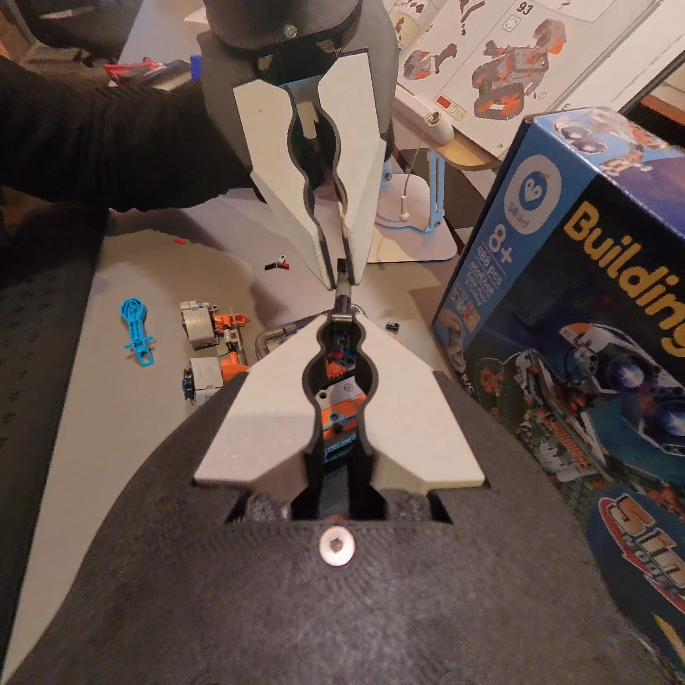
[request] What's the distance from my viewpoint to pixel (421, 185)?
[reply] 53.3 cm
[request] Pixel (381, 445) is less than 3.9 cm from camera, true?
[reply] no
[request] How far away does pixel (572, 266) sit from the point where this was shot?
[reply] 17.3 cm
